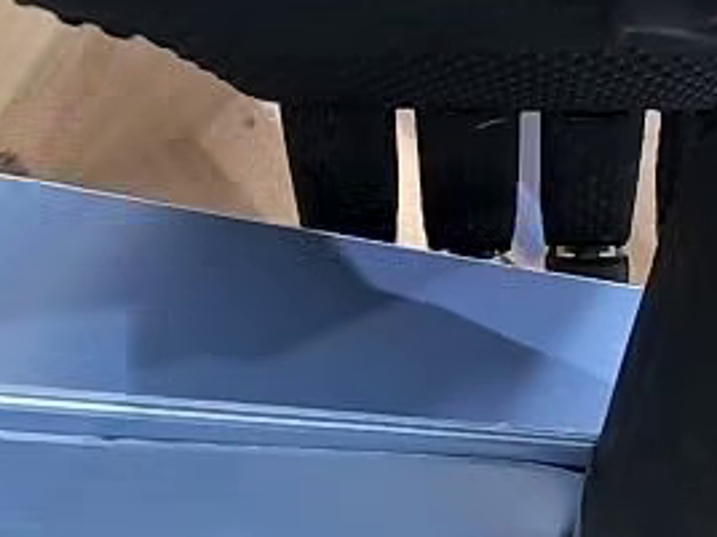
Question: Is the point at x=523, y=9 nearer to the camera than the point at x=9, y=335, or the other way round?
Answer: the point at x=523, y=9

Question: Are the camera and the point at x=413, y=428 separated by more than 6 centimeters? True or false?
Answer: true

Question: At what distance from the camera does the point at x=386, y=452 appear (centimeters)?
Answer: ~9 centimeters

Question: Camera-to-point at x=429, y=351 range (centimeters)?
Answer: ~10 centimeters

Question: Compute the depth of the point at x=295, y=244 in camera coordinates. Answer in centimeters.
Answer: ~12 centimeters

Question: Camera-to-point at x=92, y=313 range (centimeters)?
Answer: ~10 centimeters

